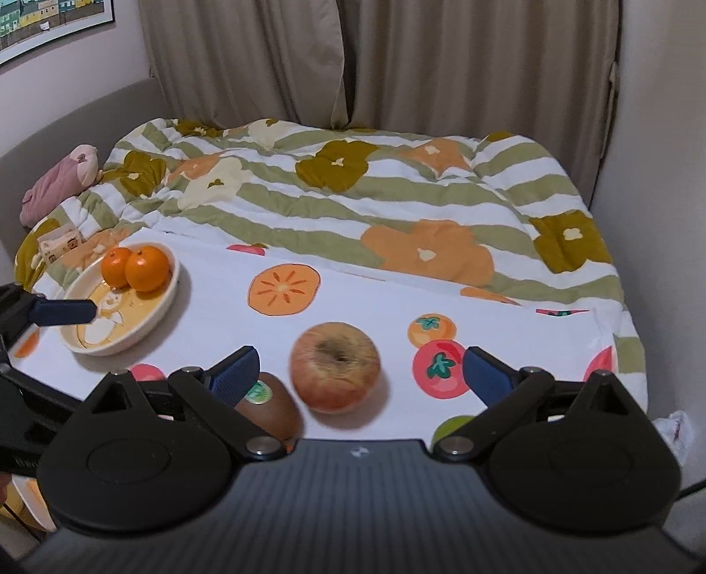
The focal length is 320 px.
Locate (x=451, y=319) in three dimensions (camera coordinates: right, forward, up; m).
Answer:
(0.094, 0.323, -0.049)

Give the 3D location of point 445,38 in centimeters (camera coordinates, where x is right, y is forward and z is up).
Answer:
(31.8, 95.0, 84.7)

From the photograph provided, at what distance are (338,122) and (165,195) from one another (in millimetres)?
697

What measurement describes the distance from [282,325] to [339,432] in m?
0.129

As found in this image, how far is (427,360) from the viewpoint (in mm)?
289

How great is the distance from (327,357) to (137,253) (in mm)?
288

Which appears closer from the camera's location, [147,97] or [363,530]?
[363,530]

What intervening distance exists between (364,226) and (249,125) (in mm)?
952

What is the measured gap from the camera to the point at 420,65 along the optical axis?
3.440 feet

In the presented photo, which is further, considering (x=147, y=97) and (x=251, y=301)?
(x=147, y=97)

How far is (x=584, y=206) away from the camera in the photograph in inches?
29.26

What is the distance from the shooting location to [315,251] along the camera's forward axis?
0.700 metres

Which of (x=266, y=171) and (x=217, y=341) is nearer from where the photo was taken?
(x=217, y=341)

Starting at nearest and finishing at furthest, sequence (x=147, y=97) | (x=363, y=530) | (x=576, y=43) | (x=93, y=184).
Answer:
1. (x=363, y=530)
2. (x=576, y=43)
3. (x=93, y=184)
4. (x=147, y=97)

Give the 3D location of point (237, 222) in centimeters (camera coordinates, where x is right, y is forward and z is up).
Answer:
(-31.6, 81.9, 12.8)

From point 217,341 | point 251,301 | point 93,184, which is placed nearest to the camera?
point 217,341

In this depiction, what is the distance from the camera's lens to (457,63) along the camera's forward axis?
3.283ft

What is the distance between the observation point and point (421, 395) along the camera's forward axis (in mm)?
263

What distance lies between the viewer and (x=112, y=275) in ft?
1.133

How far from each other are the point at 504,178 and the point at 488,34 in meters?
0.574

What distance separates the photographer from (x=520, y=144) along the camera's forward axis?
0.883m

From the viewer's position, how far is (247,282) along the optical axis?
37.6cm

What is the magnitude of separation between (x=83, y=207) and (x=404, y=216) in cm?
106.7
